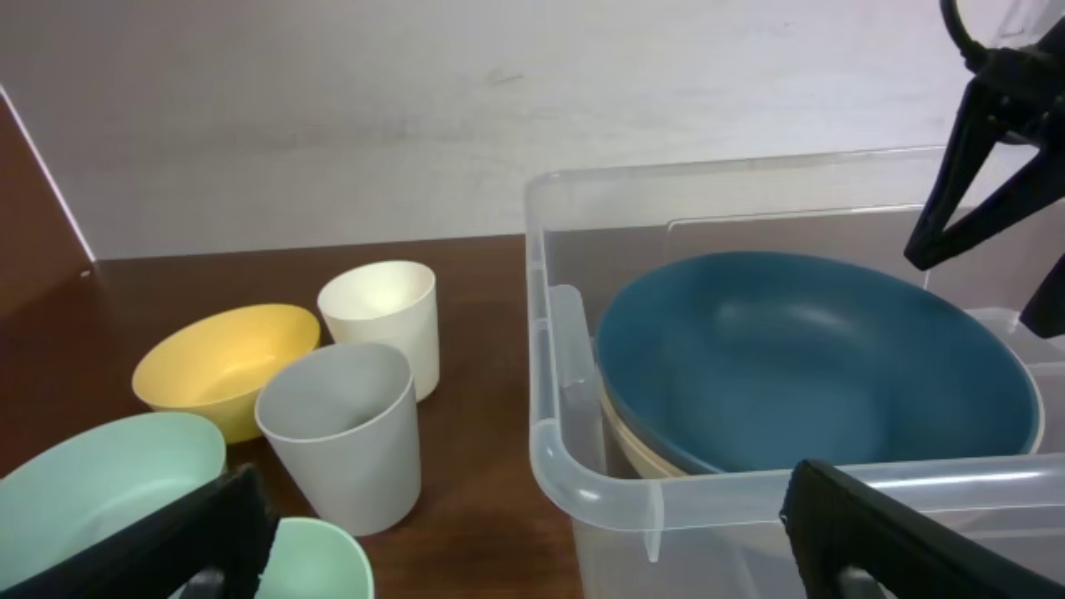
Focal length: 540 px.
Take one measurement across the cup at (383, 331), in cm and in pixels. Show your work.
Real span ≈ 6.3 cm
Edges: (333, 334), (436, 329)
Span in pixels = √((436 − 333)² + (334 − 329)²) = 103 px
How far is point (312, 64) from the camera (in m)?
0.55
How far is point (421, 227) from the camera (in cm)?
63.4
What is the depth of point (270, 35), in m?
0.54
